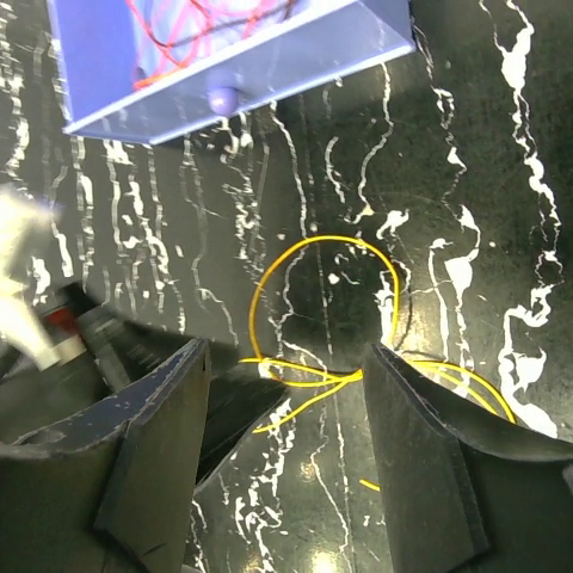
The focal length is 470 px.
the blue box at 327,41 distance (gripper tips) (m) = 0.169
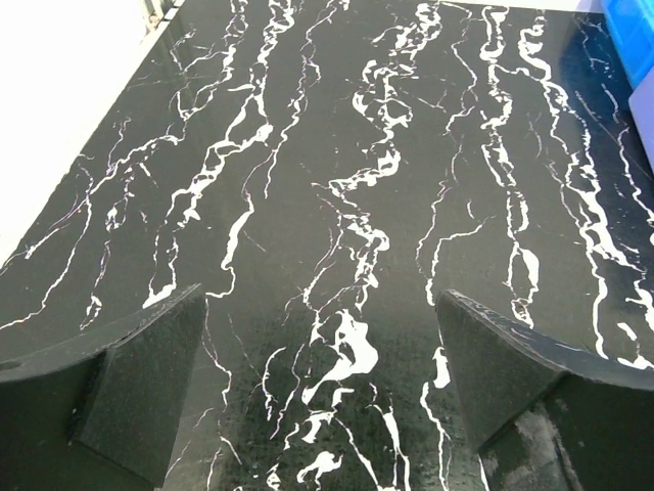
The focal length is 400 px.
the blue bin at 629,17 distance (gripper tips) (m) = 0.406
